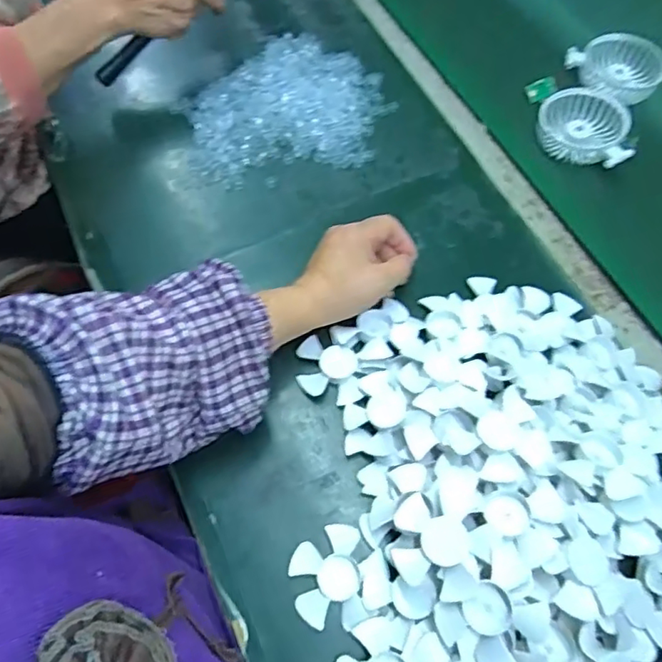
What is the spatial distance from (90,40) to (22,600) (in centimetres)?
55.2

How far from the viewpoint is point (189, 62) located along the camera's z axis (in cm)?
68.4

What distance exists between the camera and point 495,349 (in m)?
0.483

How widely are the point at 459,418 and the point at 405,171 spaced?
28.9cm

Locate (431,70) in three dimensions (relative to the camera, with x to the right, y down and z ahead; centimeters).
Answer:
(12.1, -31.6, 68.1)

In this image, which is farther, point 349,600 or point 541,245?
point 541,245

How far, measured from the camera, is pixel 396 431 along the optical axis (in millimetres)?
455

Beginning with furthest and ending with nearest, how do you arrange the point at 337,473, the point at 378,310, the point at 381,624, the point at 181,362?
the point at 378,310
the point at 337,473
the point at 381,624
the point at 181,362

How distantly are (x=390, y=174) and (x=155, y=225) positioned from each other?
0.250 m

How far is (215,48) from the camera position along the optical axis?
698mm

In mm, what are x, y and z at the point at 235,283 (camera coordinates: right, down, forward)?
(-67, -33, 391)

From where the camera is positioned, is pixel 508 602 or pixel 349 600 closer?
pixel 508 602

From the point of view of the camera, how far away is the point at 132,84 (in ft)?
2.136

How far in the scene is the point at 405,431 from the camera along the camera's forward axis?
441 millimetres

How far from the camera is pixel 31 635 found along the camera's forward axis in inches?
8.19

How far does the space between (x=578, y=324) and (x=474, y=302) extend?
9.3 cm

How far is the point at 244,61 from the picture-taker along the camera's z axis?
67.0 centimetres

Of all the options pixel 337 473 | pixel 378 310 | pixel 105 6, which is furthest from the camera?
pixel 105 6

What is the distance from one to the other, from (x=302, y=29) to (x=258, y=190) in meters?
0.255

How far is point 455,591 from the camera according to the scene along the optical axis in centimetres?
37.0

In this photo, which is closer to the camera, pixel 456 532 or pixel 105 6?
pixel 456 532

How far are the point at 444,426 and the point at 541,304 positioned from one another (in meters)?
0.159

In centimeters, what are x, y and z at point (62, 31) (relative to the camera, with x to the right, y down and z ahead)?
(-26.4, -29.5, 55.4)
